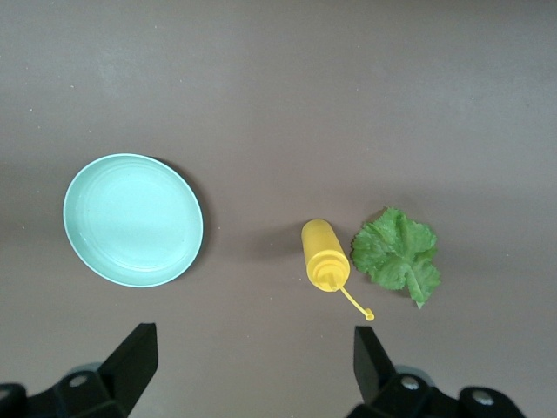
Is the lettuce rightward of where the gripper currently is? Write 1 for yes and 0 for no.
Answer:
1
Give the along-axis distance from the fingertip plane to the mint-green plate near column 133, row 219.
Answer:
13.2 inches
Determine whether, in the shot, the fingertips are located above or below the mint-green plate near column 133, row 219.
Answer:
below
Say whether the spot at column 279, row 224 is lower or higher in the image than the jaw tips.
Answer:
higher
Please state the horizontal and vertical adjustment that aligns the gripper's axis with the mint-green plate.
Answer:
8.0 inches left / 0.3 inches up
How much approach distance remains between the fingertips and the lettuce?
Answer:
13.1 inches
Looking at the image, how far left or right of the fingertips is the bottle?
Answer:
2.4 inches right
